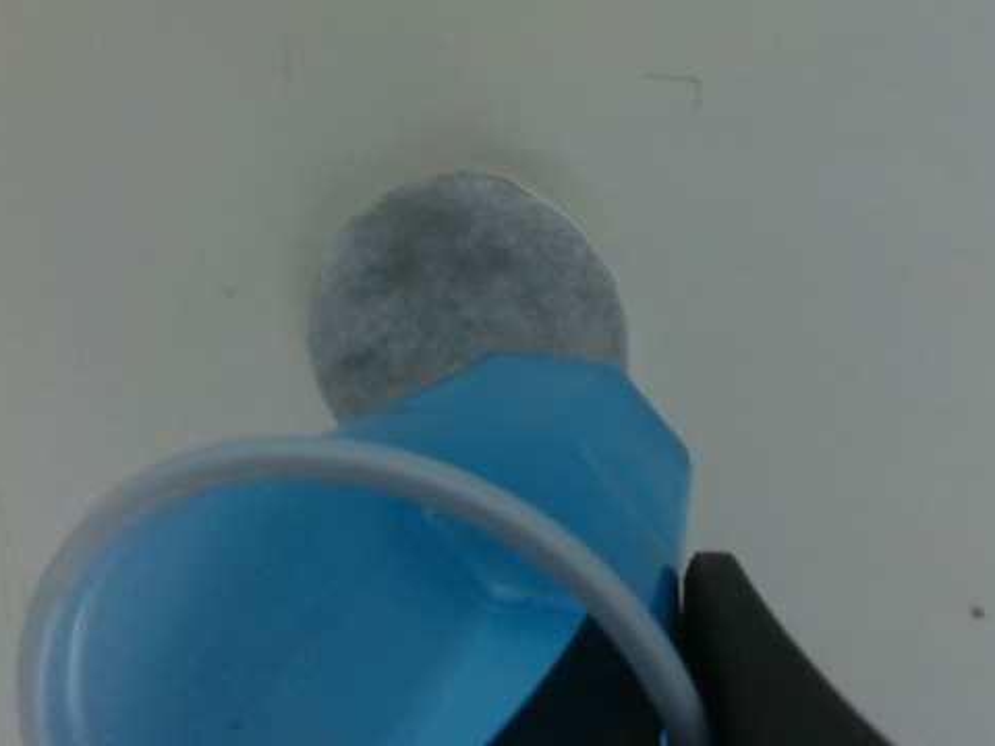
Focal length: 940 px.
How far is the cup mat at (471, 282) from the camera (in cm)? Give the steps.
True span ≈ 7.9 cm
Endpoints: (309, 314), (600, 258)
Span in the image = √((600 − 309)² + (314 − 258)²) = 296 px
Distance from the camera = focal length × true span / span in the image = 940 × 7.9 / 296 = 25.1 cm
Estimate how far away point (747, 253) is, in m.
0.243
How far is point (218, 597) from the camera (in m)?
0.156
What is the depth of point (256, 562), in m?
0.160
